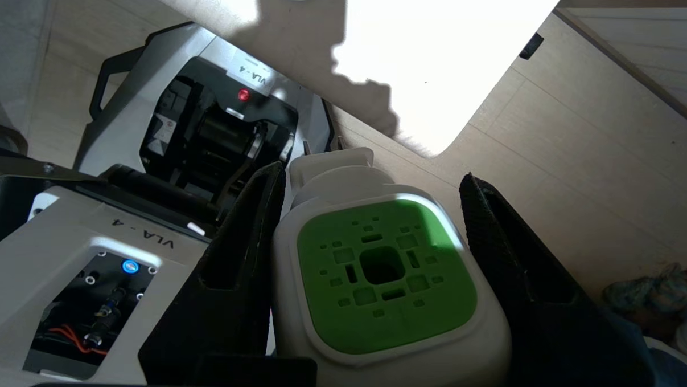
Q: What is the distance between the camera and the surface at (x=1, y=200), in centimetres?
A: 33.6 cm.
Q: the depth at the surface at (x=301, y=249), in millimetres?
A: 91 mm.
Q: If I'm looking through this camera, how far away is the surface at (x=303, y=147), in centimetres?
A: 92.5 cm.
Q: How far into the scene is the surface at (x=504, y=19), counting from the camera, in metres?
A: 0.334 m.
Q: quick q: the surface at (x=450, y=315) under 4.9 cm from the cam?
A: No.
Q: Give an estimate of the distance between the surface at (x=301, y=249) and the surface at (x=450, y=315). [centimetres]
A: 3.8 cm.
